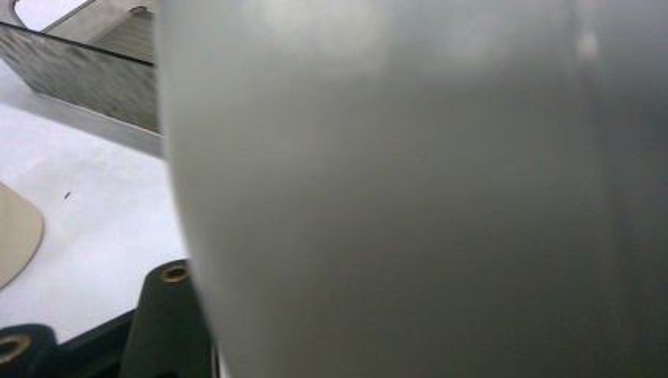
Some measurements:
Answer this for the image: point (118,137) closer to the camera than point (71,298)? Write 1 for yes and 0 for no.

0

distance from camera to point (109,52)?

8.5 inches

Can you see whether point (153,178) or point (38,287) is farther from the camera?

Point (153,178)

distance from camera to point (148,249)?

8.8 inches

